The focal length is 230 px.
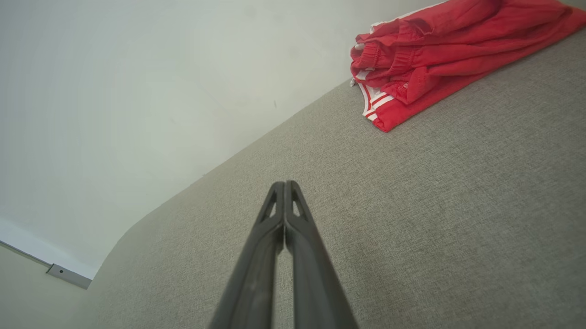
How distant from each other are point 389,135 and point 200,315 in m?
0.26

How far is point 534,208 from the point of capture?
0.12 m

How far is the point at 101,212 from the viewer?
75.4 centimetres

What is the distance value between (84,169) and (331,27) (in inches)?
31.00

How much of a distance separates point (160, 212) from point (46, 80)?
428 millimetres

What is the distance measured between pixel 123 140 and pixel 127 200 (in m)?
0.23

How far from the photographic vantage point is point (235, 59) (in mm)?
501

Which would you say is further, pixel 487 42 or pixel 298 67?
pixel 298 67

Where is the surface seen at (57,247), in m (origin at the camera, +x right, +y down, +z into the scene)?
(-0.937, 0.331, 0.859)

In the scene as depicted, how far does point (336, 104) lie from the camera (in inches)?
13.28

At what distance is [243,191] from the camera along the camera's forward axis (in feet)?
1.04

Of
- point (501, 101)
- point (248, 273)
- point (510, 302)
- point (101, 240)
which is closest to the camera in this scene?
point (248, 273)

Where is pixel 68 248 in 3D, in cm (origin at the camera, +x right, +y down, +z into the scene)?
(-89.4, 33.6, 86.4)

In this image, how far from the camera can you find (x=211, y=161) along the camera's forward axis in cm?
65.1

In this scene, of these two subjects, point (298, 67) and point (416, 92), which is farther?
point (298, 67)

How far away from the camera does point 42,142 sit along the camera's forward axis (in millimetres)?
602

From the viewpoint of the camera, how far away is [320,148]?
0.916 ft
